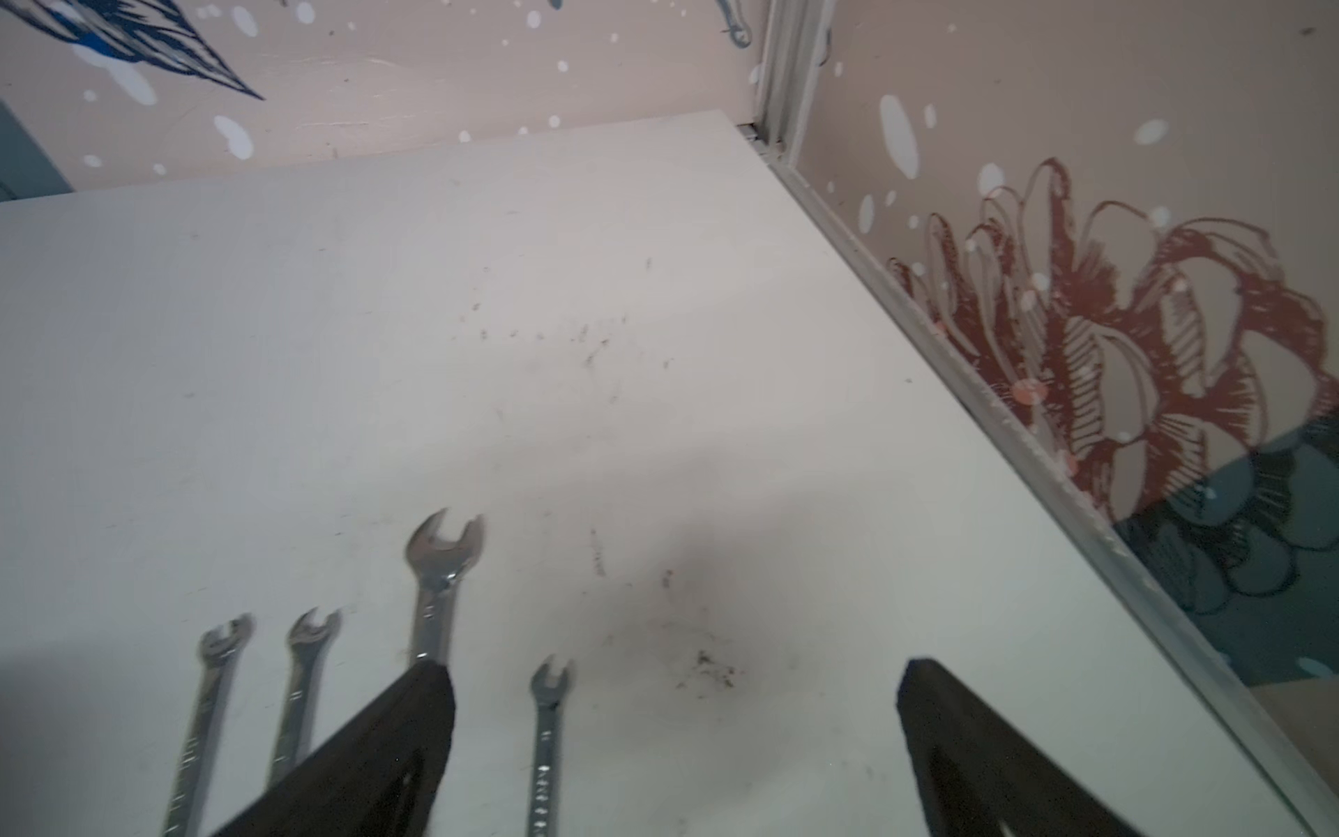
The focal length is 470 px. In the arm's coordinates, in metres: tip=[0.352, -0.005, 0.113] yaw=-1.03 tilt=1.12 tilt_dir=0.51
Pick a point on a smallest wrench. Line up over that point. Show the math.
Smallest wrench: at (545, 730)
Where the gripper would land: (656, 737)
Error right in the image: about -0.042 m
Error up in the image: about 0.001 m
Image right, in the arm's axes = (cos(yaw), sin(yaw)) = (cos(-1.03), sin(-1.03)) = (0.515, -0.857)
Image up, in the arm's axes = (-sin(yaw), cos(yaw)) = (0.857, 0.515)
Move = error right * image right + error up * image up = -0.042 * (0.515, -0.857) + 0.001 * (0.857, 0.515) = (-0.021, 0.037) m
Goal = tip + move = (0.352, -0.005) + (-0.021, 0.037) = (0.331, 0.032) m
Distance to move = sqrt((-0.021)^2 + 0.037^2) = 0.043 m
Already lined up (within 0.02 m)? 0.043 >= 0.02, so no
